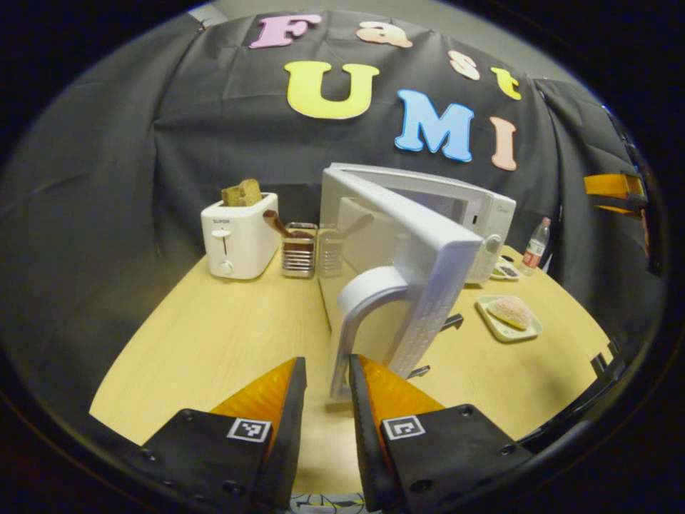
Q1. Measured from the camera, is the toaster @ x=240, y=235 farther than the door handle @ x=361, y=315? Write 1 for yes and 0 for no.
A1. 1

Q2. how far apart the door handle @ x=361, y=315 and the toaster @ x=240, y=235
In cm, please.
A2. Roughly 36.7 cm in a straight line.

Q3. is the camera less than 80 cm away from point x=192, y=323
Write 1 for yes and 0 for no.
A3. 1

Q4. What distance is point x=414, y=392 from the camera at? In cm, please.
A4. I'd estimate 9.3 cm.

